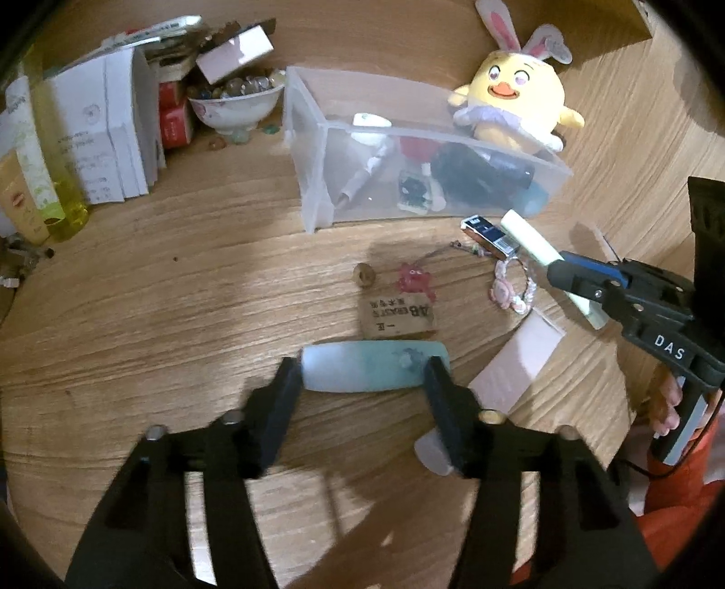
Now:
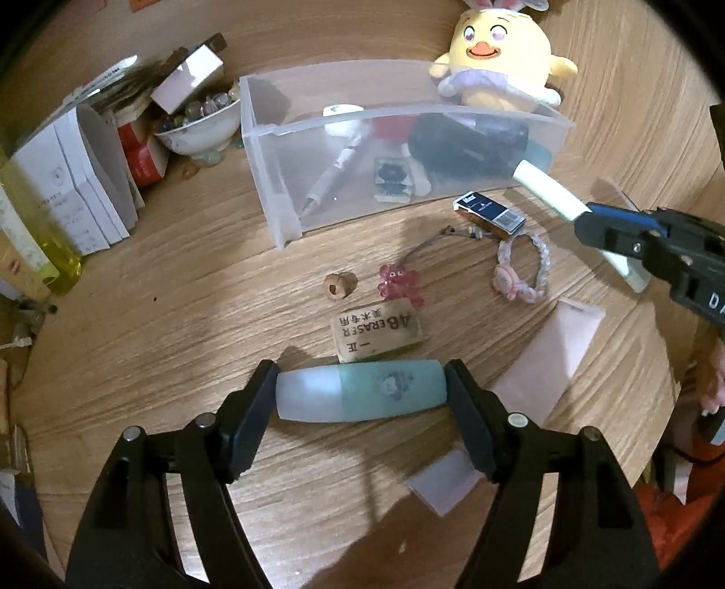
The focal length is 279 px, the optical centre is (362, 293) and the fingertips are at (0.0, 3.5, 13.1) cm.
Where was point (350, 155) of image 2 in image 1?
[377, 163]
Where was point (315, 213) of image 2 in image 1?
[346, 208]
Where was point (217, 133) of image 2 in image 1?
[252, 114]
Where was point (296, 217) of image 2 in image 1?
[332, 207]
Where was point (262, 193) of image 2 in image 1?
[304, 179]
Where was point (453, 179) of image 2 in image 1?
[463, 202]
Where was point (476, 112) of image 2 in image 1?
[490, 148]
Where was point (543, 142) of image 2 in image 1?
[544, 184]
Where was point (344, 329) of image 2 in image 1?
[374, 310]
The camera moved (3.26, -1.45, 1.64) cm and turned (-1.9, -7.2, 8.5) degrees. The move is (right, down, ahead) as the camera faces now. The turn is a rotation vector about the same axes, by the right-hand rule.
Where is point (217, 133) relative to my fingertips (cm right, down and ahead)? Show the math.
Match in image 1: (252, 114)
Lens distortion: too large to triangulate
Depth by eye ≈ 21.0 cm
Right of the camera ≈ -14.0 cm
Down from the camera ≈ -15.4 cm
From the fingertips = (right, down, depth) − fingertips = (-14.0, -15.4, 21.0) − (0.0, 3.5, 13.1) = (-14.0, -18.9, 7.9) cm
Would the fingertips close on that exact spot? no
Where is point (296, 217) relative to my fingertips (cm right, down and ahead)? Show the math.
Match in image 1: (332, 207)
Lens distortion: small
With the camera's turn undone = (332, 207) rotated by (1.9, 7.2, -8.5) degrees = (354, 200)
Parallax in x = 354 − 296 = 58 px
Pixels from centre = 354 − 362 = -8 px
Depth = (focal length × move right − pixels from centre × move ahead) ÷ parallax = (279 × 3.26 − (-8) × 1.64) ÷ 58 = (909.54 − (-13.12)) ÷ 58 = 922.66 ÷ 58 = 15.9 cm
Right of the camera ≈ -3.9 cm
Down from the camera ≈ -4.6 cm
From the fingertips = (right, down, depth) − fingertips = (-3.9, -4.6, 15.9) − (0.0, 3.5, 13.1) = (-3.9, -8.1, 2.8) cm
Would the fingertips close on that exact spot? no
